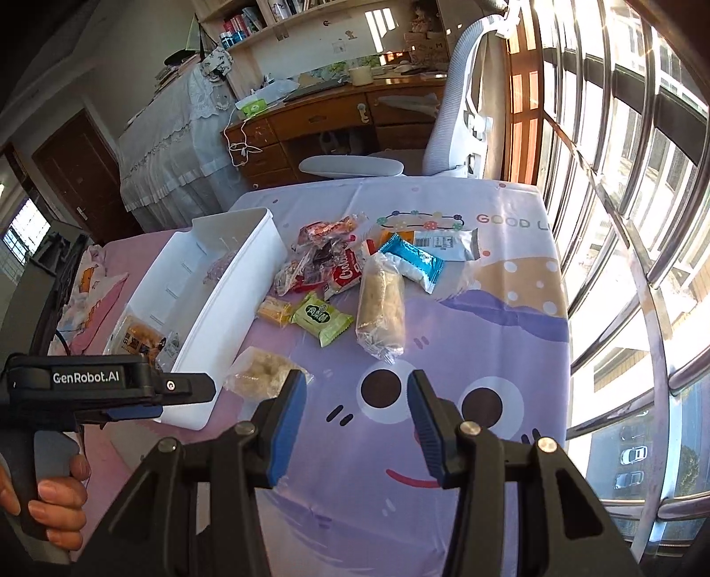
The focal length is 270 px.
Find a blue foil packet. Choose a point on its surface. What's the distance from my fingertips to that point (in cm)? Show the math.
Where the fingertips would meet: pixel (358, 380), depth: about 12.9 cm
Blue foil packet: pixel (417, 265), depth: about 30.5 cm
Forward = object depth - fingertip depth = 30.5 - 12.9 = 17.6 cm
Right of the fingertips: about 6.9 cm
Down from the fingertips: about -8.3 cm
Straight-line distance = sqrt(forward^2 + right^2 + down^2) = sqrt(17.6^2 + 6.9^2 + (-8.3)^2) = 20.6 cm
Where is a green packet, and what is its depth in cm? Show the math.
Location: (314, 315)
Edges: (309, 333), (331, 305)
Size in pixels = sqrt((331 - 309)^2 + (333 - 305)^2) = 36 px
Real size: about 4.0 cm
Depth = focal length * real size / size in pixels = 270 * 4.0 / 36 = 30.0 cm
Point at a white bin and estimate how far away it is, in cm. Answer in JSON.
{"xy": [211, 321], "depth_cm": 27.9}
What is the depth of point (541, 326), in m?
0.244
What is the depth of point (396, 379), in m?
0.263
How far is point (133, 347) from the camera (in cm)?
32.4
